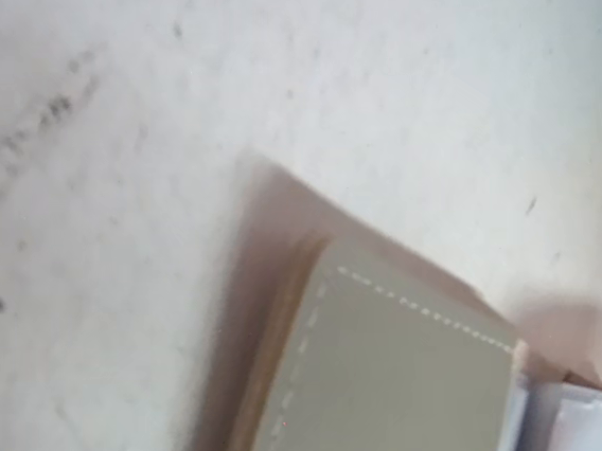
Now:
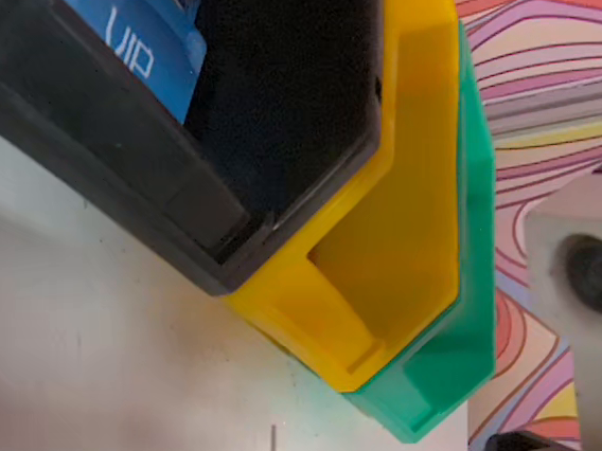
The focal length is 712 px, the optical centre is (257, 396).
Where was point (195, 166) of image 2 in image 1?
out of view
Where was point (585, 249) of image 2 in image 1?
moved
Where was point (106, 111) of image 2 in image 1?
out of view
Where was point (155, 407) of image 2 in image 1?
out of view
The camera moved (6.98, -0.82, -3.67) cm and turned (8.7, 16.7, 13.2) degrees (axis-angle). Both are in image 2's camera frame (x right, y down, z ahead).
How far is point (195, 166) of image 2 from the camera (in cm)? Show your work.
Match in image 1: out of view, so can't triangulate
Depth by eye ≈ 18.6 cm
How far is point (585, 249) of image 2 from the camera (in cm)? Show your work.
Match in image 1: it moved, so can't triangulate
Depth by eye ≈ 15.6 cm
